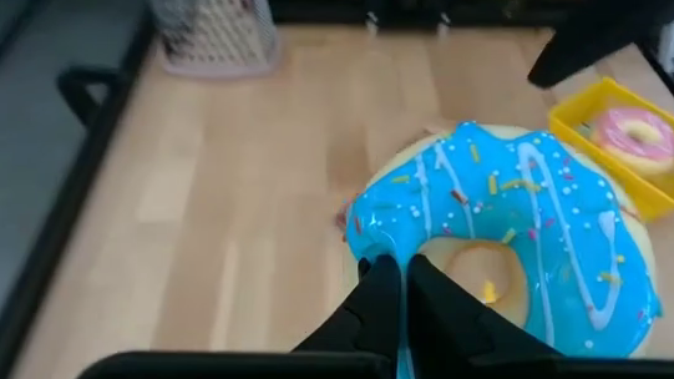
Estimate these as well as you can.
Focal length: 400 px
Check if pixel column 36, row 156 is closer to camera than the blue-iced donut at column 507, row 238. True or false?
false
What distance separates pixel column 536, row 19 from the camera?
23.9 inches
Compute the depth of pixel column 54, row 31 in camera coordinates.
81.7 inches
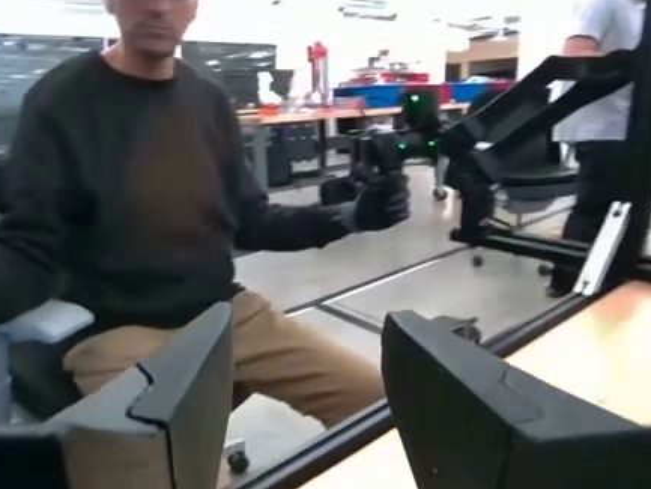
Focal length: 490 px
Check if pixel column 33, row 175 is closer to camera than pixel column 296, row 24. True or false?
true
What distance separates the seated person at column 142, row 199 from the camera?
29.2 inches
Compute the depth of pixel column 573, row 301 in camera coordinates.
26.5 inches
